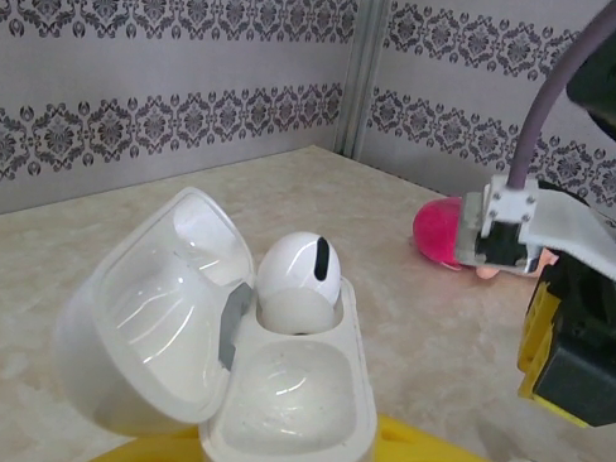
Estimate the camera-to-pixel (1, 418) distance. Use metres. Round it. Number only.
0.28
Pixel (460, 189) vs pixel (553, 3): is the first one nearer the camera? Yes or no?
No.
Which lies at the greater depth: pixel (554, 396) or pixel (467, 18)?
pixel (467, 18)
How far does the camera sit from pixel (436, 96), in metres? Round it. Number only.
0.81
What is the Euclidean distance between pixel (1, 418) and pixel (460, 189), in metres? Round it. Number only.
0.71
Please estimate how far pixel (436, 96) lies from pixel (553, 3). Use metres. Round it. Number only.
0.20
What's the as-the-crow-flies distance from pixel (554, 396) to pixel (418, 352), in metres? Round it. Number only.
0.14
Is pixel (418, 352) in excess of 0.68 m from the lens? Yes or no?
No.
